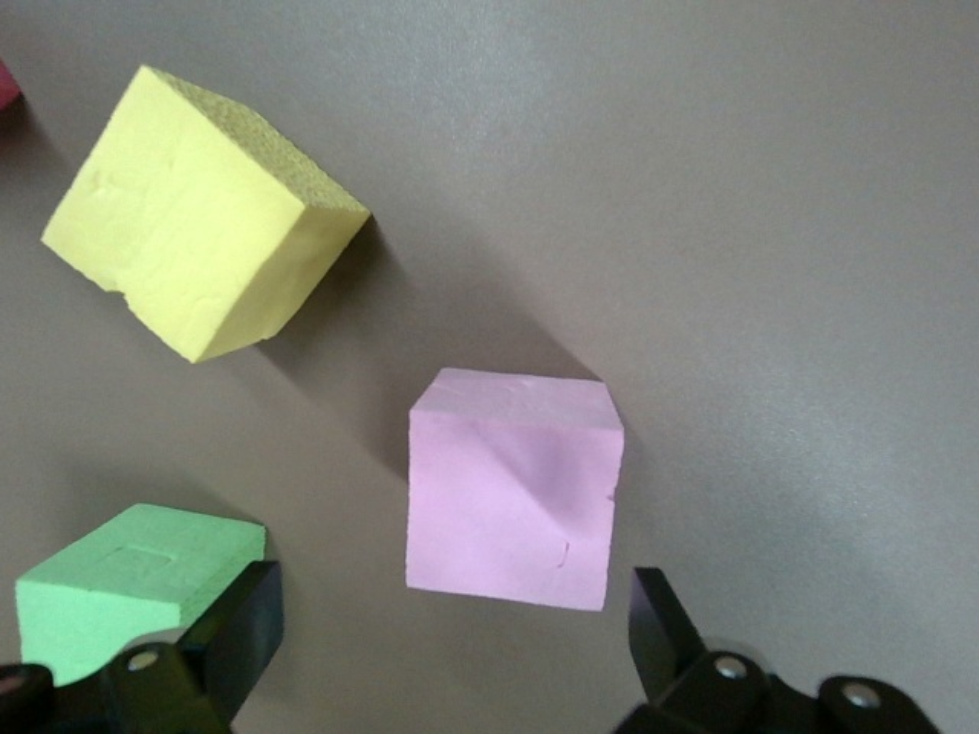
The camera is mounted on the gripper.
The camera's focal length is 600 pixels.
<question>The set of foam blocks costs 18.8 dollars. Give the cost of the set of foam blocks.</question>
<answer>18.8 dollars</answer>
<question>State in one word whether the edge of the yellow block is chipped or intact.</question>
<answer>chipped</answer>
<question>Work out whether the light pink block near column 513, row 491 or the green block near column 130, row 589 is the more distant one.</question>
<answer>the green block</answer>
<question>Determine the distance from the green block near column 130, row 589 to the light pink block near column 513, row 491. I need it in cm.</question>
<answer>14.2 cm</answer>
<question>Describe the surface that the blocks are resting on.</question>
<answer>a plain grey surface</answer>
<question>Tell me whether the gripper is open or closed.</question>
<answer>The gripper is open</answer>
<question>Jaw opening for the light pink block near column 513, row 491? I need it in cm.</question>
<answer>6.2 cm</answer>
